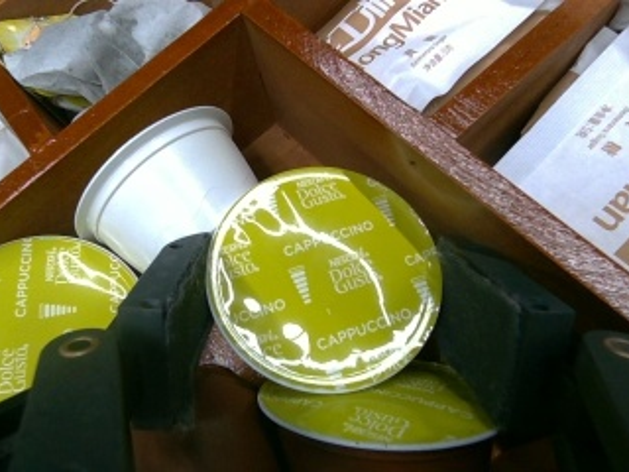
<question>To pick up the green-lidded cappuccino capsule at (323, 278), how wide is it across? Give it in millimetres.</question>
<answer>46 mm or so.</answer>
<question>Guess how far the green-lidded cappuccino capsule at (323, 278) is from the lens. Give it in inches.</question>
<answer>That's 3.2 in.</answer>
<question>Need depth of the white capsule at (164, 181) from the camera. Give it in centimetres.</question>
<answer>Close to 10.1 cm.</answer>
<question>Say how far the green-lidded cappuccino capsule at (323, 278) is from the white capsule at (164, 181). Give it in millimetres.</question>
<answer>Best guess: 46 mm.</answer>
